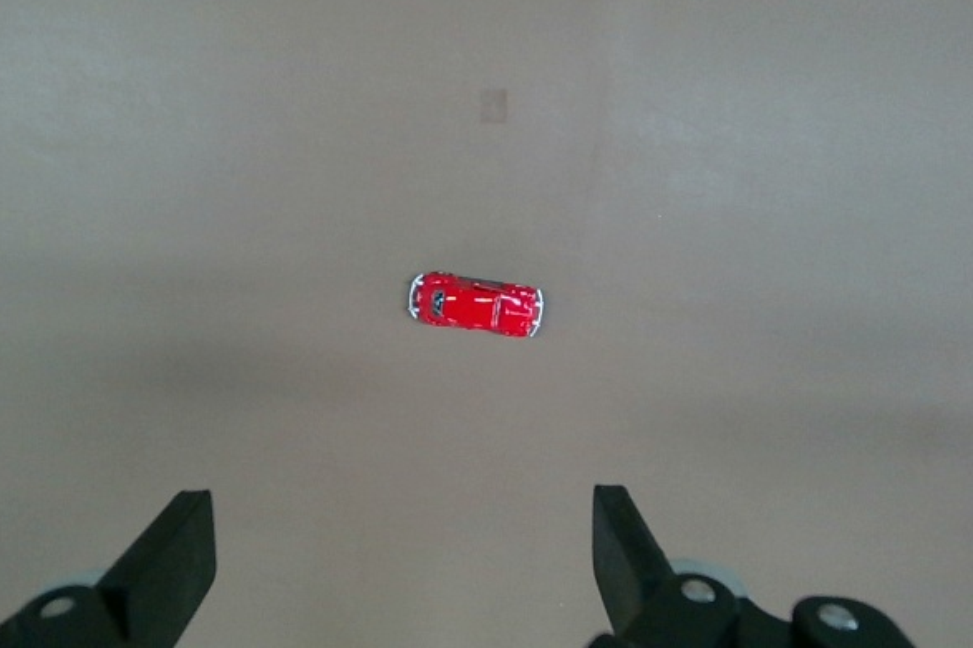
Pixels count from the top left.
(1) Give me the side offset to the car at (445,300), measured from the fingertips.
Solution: right 0.7 cm
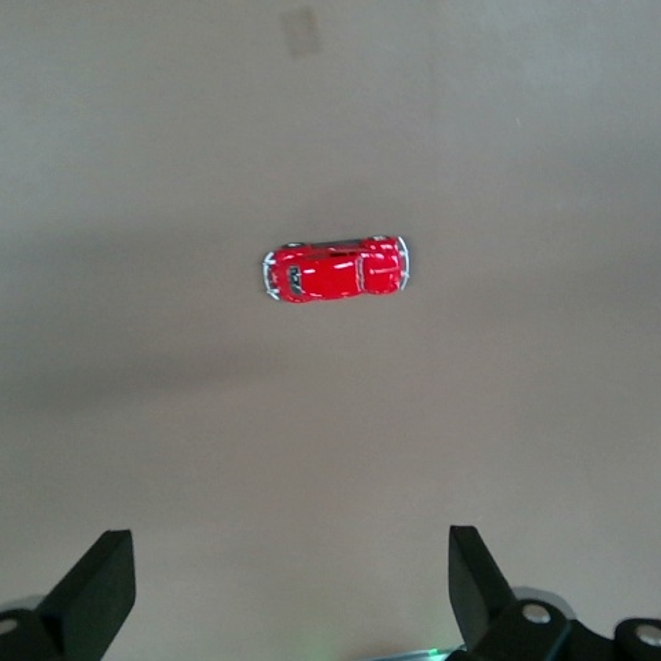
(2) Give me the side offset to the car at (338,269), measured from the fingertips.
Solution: right 1.8 cm
